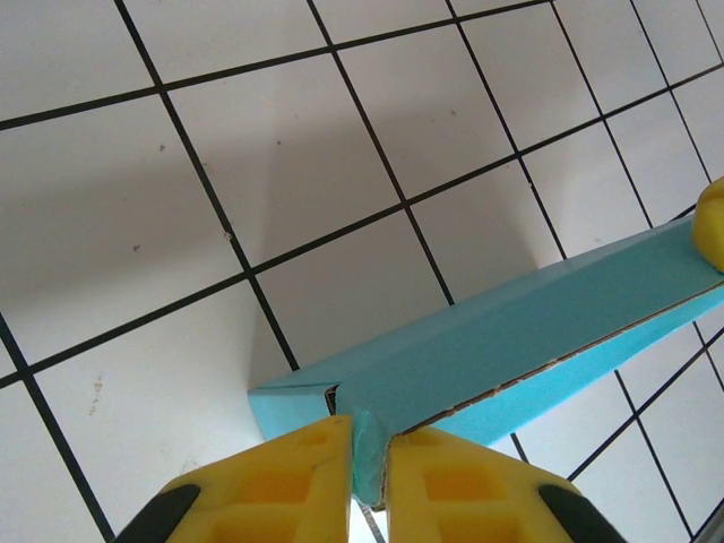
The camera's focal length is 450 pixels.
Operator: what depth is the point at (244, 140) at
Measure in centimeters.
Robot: ~23.0 centimeters
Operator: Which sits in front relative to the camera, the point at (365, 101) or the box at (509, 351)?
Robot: the box at (509, 351)
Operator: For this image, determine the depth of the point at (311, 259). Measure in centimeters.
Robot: ~23.5 centimeters
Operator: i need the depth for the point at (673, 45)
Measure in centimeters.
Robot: ~39.9 centimeters
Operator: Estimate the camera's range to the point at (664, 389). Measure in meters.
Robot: ~0.328 meters
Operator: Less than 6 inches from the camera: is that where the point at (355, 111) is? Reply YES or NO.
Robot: NO
